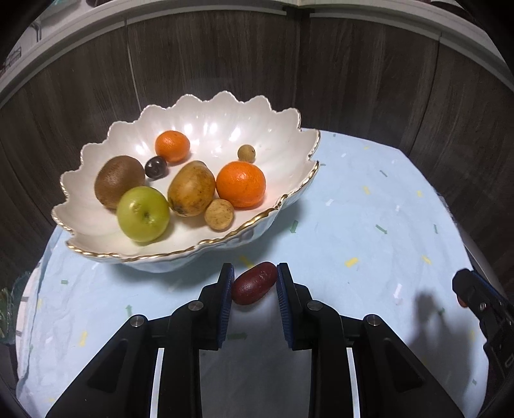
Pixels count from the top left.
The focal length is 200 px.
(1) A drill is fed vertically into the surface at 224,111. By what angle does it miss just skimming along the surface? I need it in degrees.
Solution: 37
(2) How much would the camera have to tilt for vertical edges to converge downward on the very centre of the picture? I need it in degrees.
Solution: 43
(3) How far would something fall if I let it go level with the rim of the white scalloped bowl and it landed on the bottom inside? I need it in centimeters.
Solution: 6.4
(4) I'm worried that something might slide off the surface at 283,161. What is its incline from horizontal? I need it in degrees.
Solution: 51
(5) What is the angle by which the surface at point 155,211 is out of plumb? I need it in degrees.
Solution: 33
